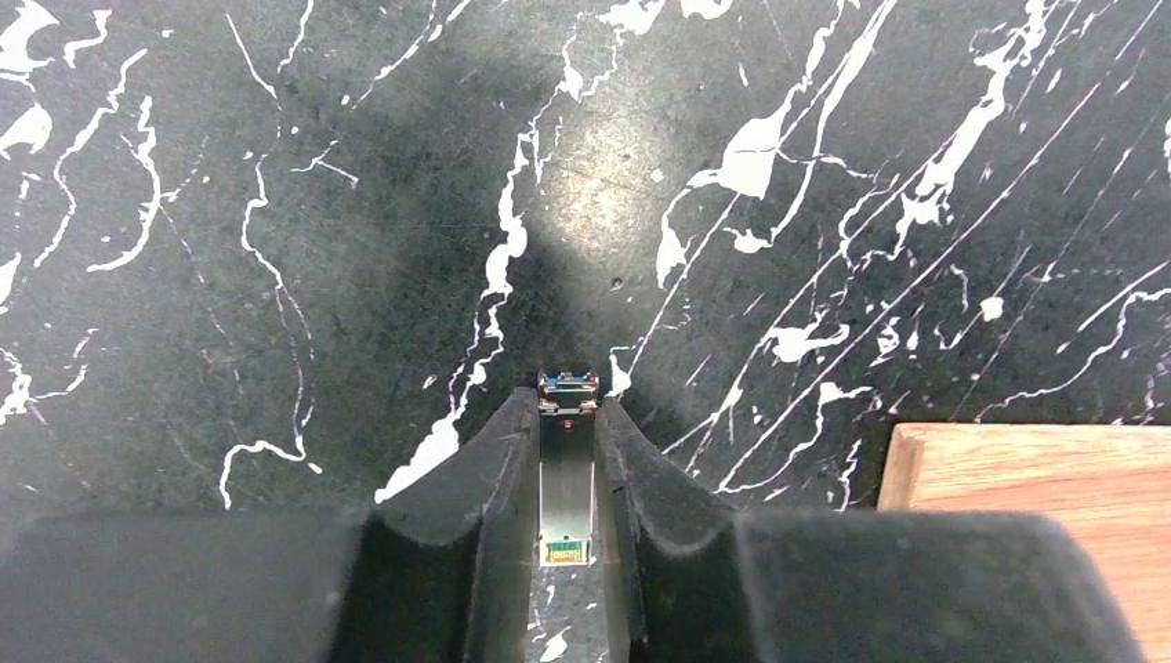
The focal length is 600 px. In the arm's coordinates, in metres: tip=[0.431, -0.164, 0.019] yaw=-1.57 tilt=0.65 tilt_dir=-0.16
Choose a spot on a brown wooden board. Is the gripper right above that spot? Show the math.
Brown wooden board: pixel (1083, 475)
Where the gripper would land: (565, 408)
Offset right in the image: about 0.141 m
Offset up in the image: about -0.022 m
Image right, in the arm's axes = (cos(yaw), sin(yaw)) = (cos(-1.57), sin(-1.57)) = (0.001, -1.000)
Image up, in the arm's axes = (-sin(yaw), cos(yaw)) = (1.000, 0.001)
Move = offset right * image right + offset up * image up = 0.141 * (0.001, -1.000) + (-0.022) * (1.000, 0.001) = (-0.022, -0.141) m
New position = tip + move = (0.431, -0.164) + (-0.022, -0.141) = (0.409, -0.305) m
Length of the move = sqrt((-0.022)^2 + (-0.141)^2) = 0.143 m
Lined up (within 0.02 m)? 0.143 >= 0.02, so no
